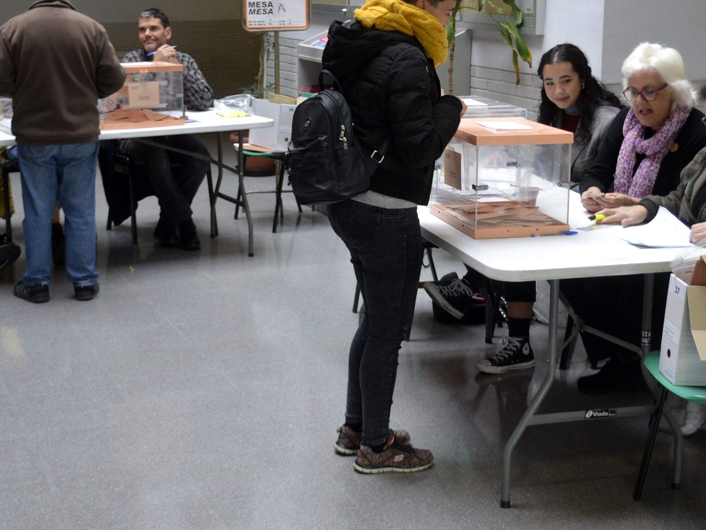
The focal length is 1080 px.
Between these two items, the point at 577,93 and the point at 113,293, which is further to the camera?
the point at 113,293

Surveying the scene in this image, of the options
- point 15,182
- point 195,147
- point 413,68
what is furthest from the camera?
point 15,182

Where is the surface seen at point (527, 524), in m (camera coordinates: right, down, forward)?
(0.49, 0.72, 3.03)

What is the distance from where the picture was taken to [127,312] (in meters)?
4.99

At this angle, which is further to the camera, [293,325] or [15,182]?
[15,182]

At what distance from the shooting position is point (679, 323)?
9.13 ft

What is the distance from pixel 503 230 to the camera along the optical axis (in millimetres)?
3287

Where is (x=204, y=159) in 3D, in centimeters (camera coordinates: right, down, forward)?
(-85, -60, 618)

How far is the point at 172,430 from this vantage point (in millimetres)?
3665

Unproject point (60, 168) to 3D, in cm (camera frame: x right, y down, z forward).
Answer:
(-138, -46, 513)

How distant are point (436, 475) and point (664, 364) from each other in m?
0.82

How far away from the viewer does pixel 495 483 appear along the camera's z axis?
10.8ft

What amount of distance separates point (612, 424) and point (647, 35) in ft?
7.45

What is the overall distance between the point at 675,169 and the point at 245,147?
132 inches

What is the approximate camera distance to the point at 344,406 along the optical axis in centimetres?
388

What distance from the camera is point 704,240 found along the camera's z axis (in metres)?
3.10

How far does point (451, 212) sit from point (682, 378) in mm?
994

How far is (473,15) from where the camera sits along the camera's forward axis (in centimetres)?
623

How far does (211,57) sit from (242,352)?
26.5 feet

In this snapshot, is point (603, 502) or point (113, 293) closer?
point (603, 502)

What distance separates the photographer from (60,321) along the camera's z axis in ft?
16.0

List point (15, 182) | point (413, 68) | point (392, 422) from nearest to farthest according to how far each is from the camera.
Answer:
point (413, 68), point (392, 422), point (15, 182)

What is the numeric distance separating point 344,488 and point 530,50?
10.4 feet
